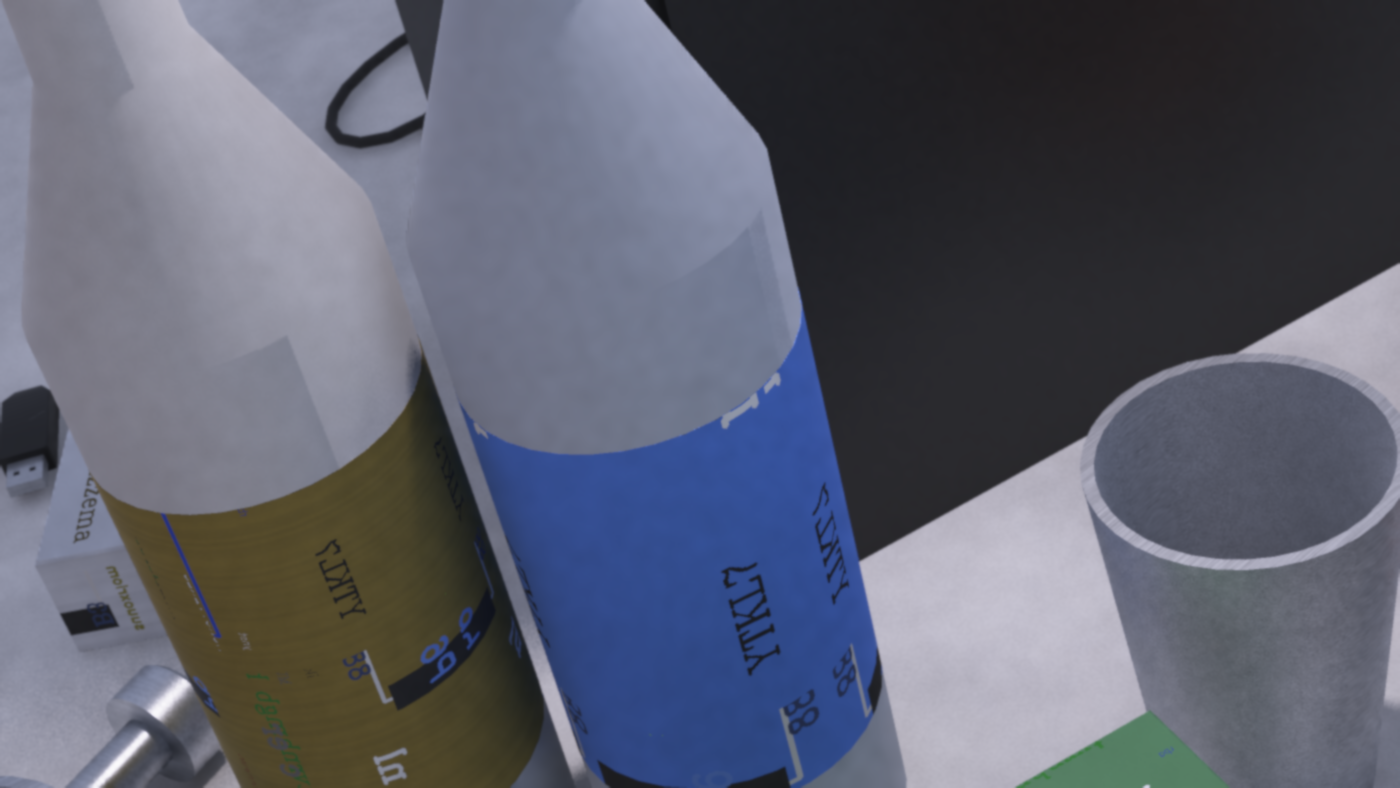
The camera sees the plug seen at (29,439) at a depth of 77 centimeters.
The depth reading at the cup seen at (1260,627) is 50 centimeters.
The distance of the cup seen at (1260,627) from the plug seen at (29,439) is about 43 centimeters.
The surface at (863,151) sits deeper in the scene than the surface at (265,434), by 11 centimeters.
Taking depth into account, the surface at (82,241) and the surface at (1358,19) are 36 centimeters apart.
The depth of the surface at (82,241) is 47 centimeters.
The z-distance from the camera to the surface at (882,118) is 59 centimeters.
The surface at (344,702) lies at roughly 53 centimeters from the camera.
